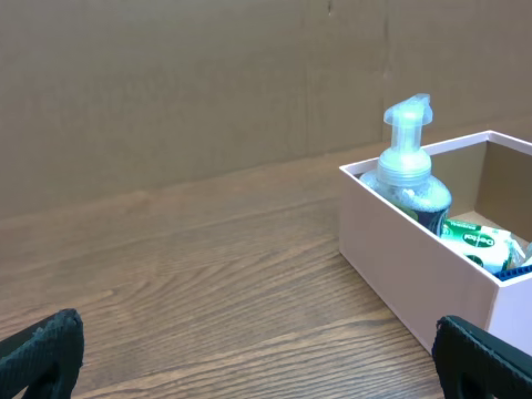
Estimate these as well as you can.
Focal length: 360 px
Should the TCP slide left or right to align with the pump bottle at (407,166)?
right
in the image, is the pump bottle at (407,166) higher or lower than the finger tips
higher
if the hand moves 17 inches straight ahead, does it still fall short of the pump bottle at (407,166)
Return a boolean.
false
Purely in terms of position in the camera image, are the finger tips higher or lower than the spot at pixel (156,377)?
higher
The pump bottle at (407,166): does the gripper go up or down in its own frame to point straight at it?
down
